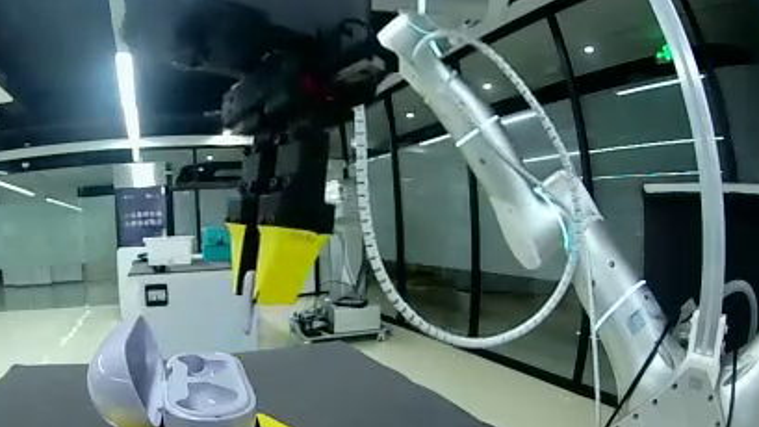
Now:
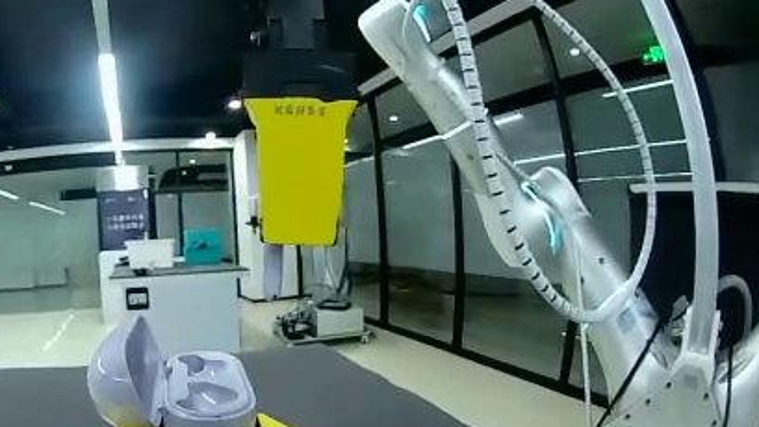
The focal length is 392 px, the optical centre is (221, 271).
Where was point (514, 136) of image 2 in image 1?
[529, 134]
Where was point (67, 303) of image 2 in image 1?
[84, 299]
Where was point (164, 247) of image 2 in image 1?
[182, 244]
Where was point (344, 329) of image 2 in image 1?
[361, 326]
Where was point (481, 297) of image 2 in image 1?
[497, 296]
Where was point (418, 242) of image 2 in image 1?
[435, 239]
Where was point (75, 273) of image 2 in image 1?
[92, 270]
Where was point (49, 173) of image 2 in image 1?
[66, 170]
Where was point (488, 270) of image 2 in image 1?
[504, 269]
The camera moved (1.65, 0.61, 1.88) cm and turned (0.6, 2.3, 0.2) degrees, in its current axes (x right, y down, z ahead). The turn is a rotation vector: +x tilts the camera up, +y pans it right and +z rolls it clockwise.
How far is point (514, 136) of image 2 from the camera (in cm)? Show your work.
Match in image 1: (529, 134)
Lens distortion: too large to triangulate
Estimated depth ≈ 206.0 cm
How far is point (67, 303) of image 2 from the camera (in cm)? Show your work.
Match in image 1: (84, 299)
Lens distortion: too large to triangulate
Estimated depth ≈ 460.0 cm
